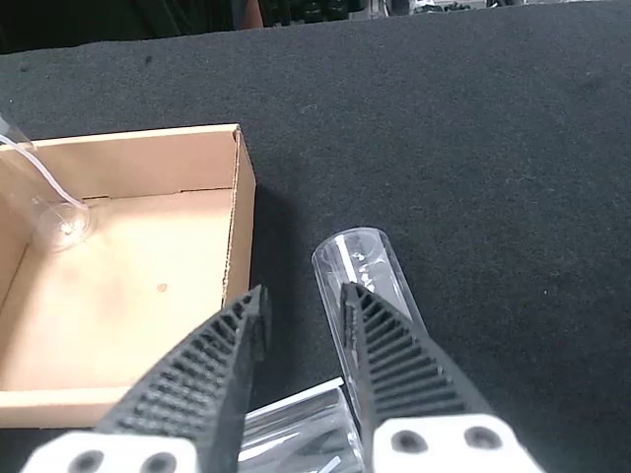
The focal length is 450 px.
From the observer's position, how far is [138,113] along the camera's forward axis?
34.3 cm

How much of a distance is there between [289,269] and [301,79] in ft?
0.53

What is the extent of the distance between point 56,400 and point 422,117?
10.28 inches

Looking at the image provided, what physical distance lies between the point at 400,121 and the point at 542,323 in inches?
6.10

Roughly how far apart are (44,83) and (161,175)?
0.619 feet

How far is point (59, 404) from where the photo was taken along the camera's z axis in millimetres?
186

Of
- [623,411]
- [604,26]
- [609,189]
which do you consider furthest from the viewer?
[604,26]

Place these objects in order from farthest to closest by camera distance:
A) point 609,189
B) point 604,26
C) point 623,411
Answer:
1. point 604,26
2. point 609,189
3. point 623,411

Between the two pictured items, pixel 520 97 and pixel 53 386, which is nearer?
pixel 53 386

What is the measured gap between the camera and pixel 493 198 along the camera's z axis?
26.4 cm

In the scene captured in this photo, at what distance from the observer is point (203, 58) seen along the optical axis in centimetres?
36.9

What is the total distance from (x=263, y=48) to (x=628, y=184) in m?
0.28

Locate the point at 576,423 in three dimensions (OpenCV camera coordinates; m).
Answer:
(0.118, 0.085, 0.198)

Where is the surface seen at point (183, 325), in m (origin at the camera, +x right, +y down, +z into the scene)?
(-0.069, 0.052, 0.244)

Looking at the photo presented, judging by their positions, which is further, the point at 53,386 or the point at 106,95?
the point at 106,95

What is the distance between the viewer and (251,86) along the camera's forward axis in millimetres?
343

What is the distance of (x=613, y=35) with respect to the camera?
31.9 centimetres

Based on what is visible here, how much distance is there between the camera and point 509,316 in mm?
225

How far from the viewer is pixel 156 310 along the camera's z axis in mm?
251

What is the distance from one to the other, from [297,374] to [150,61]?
292 millimetres

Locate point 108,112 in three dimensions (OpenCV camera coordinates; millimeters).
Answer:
(-155, -91, 347)

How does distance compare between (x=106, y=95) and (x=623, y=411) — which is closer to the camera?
(x=623, y=411)

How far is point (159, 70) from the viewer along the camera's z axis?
0.37 m
